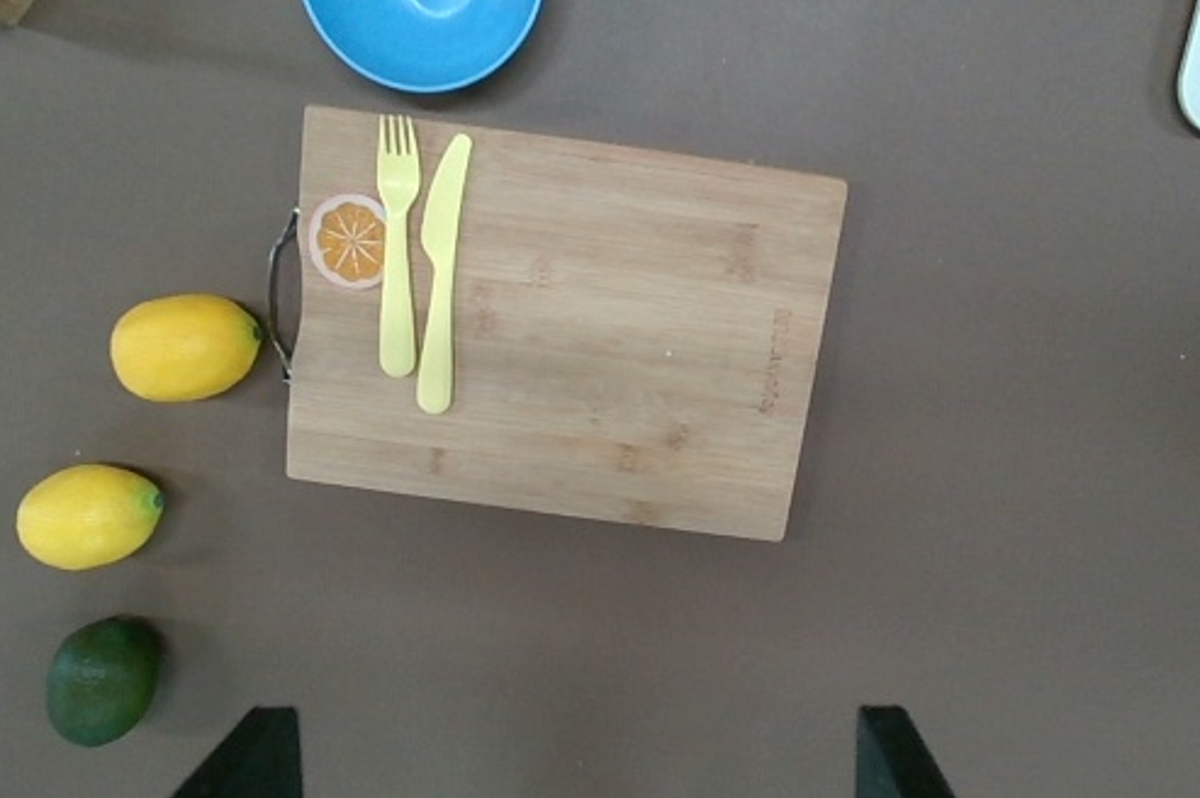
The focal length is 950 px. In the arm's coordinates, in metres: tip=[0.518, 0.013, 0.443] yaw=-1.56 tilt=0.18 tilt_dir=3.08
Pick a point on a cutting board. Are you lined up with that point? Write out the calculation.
Cutting board: pixel (641, 288)
Going straight down, the gripper lands at: (631, 284)
Offset right in the image ≈ 0.006 m
Offset up in the image ≈ -0.003 m
Image right, in the arm's axes = (cos(yaw), sin(yaw)) = (cos(-1.56), sin(-1.56)) = (0.011, -1.000)
Image up, in the arm's axes = (-sin(yaw), cos(yaw)) = (1.000, 0.011)
Move = offset right · image right + offset up · image up = 0.006 · (0.011, -1.000) + (-0.003) · (1.000, 0.011) = (-0.003, -0.006) m
Target = tip + move = (0.518, 0.013) + (-0.003, -0.006) = (0.515, 0.007) m
Length of the move = √((-0.003)² + (-0.006)²) = 0.007 m
Lined up (within 0.02 m)? 0.007 < 0.02, so yes
